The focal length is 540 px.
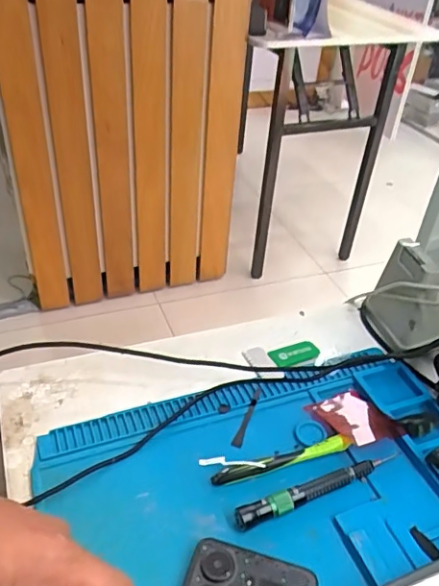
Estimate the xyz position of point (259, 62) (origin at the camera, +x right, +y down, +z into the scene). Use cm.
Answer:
(18.4, -105.4, 252.8)

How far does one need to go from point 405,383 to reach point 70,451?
0.933 feet

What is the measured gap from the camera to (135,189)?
1.561m

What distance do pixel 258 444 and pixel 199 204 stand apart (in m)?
1.327

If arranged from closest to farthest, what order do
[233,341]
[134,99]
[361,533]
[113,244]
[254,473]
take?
[361,533] → [254,473] → [233,341] → [134,99] → [113,244]

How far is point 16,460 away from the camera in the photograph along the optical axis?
0.390 meters

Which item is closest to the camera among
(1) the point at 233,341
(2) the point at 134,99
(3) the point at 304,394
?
(3) the point at 304,394

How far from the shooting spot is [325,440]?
40.4cm

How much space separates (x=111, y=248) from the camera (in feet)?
5.575

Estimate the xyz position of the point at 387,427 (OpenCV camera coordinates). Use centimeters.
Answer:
(13.3, 10.7, 42.9)

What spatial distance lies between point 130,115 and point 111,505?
114.0 cm

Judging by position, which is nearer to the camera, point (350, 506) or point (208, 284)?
point (350, 506)

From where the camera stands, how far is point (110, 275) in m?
1.743

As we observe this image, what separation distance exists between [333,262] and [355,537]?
170.5 cm

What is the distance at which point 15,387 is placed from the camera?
443mm

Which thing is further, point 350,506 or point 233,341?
point 233,341

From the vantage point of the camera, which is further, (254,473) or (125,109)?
(125,109)

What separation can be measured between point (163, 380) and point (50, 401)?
0.305ft

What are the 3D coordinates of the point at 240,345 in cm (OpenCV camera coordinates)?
(2.0, 4.9, 50.8)

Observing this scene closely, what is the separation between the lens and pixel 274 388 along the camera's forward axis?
45.0 cm

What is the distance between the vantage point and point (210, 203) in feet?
5.547

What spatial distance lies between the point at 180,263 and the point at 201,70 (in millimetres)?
619

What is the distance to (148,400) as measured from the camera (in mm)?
439
